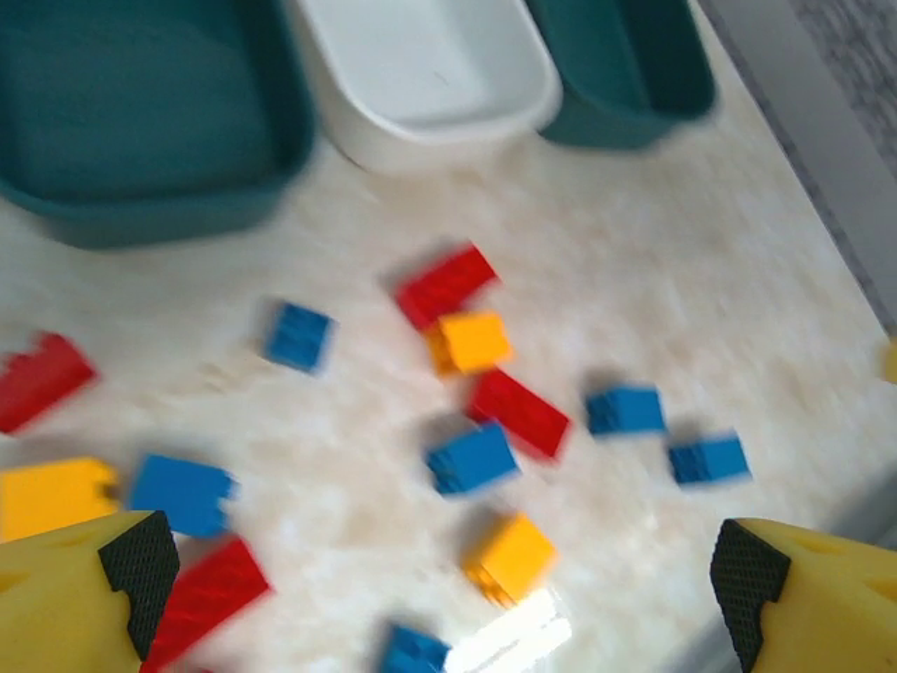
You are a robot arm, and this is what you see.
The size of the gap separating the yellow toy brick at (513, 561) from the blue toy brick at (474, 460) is 2.1 centimetres.
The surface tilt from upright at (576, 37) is 89 degrees.
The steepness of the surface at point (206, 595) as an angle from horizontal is 2 degrees.
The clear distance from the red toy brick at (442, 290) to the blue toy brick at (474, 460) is 6.9 centimetres.
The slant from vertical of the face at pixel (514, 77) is 10 degrees.
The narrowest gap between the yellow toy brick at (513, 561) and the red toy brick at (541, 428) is 4.0 centimetres.
